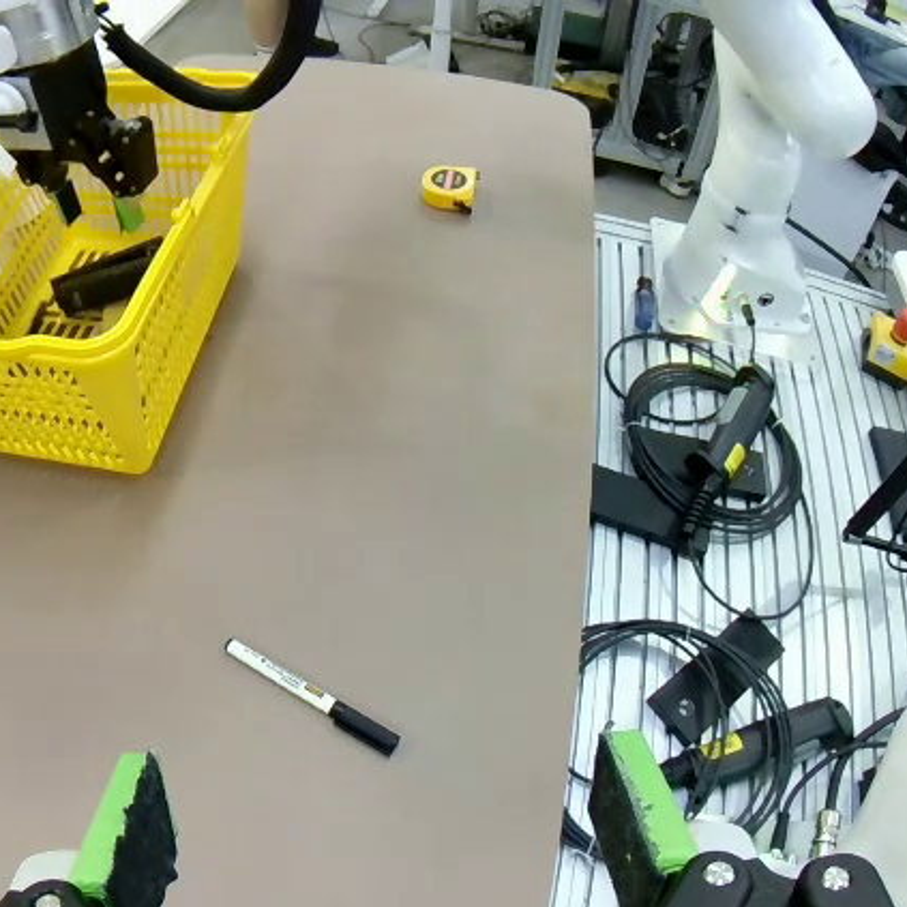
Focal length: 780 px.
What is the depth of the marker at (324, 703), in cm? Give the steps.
True size ≈ 13.8 cm
Edges: (226, 643), (396, 748)
Apparent size = √((396 − 226)² + (748 − 643)²) = 200 px
Distance from the camera = focal length × true size / apparent size = 780 × 13.8 / 200 = 53.8 cm
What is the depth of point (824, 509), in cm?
77.7
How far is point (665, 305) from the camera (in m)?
0.915
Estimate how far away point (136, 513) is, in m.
0.593
